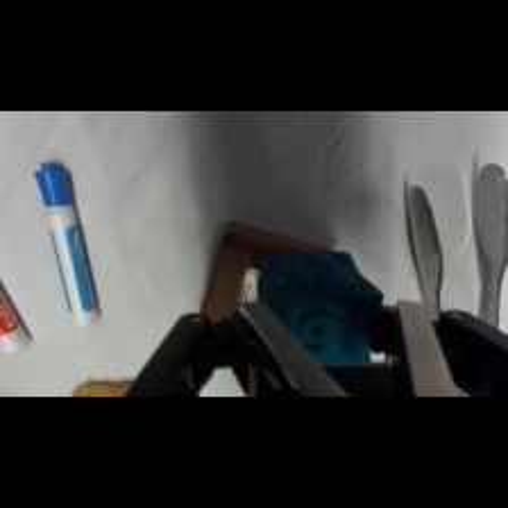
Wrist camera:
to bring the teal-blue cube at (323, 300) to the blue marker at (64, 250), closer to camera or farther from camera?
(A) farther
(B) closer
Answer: A
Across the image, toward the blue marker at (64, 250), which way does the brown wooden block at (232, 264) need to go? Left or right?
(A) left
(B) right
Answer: A
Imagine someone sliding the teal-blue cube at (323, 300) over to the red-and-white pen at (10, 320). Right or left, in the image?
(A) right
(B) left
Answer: B
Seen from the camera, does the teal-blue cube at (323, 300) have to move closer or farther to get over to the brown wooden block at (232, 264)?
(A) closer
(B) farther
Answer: B
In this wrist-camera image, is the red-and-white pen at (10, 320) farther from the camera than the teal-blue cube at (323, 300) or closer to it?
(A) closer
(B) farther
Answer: B
